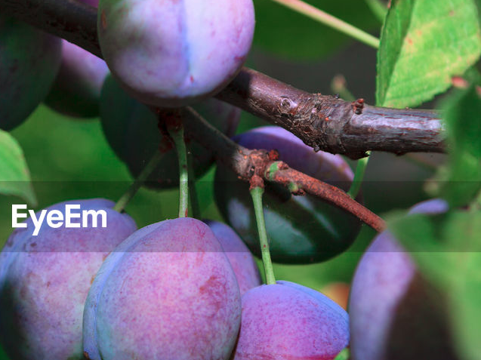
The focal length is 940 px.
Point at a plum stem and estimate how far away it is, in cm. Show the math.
Pixel: (261, 229)
Edge pixels: (254, 176), (269, 285)
Span in the image = √((269 - 254)² + (285 - 176)²) = 110 px
Physical span ≈ 2.5 cm
Depth = focal length · physical span / span in the image = 940 · 2.5 / 110 = 21.4 cm
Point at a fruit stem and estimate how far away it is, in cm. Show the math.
Pixel: (181, 166)
Edge pixels: (177, 117), (186, 215)
Span in the image = √((186 - 177)² + (215 - 117)²) = 98 px
Physical span ≈ 2.3 cm
Depth = focal length · physical span / span in the image = 940 · 2.3 / 98 = 22.1 cm
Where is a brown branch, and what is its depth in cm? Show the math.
Pixel: (275, 173)
Edge pixels: (183, 122), (384, 225)
Span in the image = √((384 - 183)² + (225 - 122)²) = 226 px
Physical span ≈ 5.3 cm
Depth = focal length · physical span / span in the image = 940 · 5.3 / 226 = 22.0 cm
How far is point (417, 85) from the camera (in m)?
0.226
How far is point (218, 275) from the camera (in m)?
0.198
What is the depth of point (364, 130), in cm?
19.4
